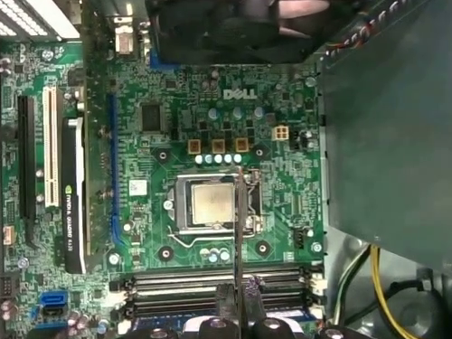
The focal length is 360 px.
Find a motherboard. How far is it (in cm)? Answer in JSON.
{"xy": [129, 151], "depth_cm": 27.4}
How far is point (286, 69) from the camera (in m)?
0.285
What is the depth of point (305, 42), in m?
0.205
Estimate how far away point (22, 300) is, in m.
0.261
